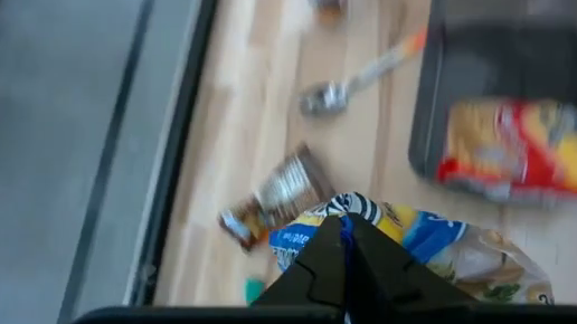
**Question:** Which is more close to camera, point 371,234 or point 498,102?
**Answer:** point 371,234

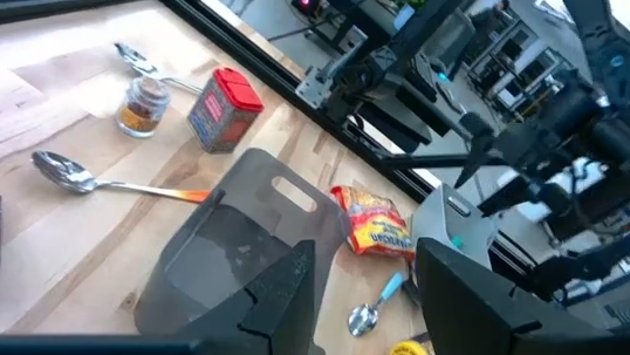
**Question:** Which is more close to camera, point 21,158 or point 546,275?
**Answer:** point 21,158

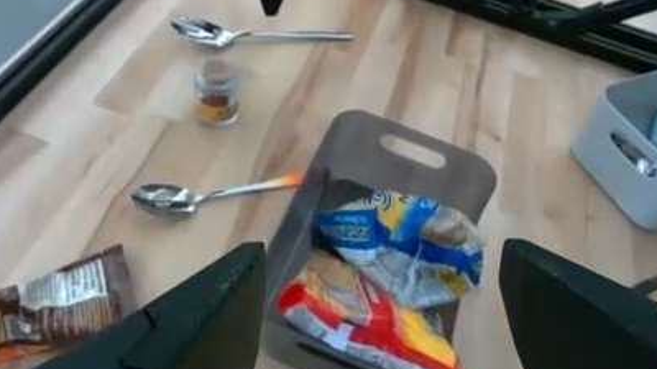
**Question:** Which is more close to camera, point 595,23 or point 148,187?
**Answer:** point 148,187

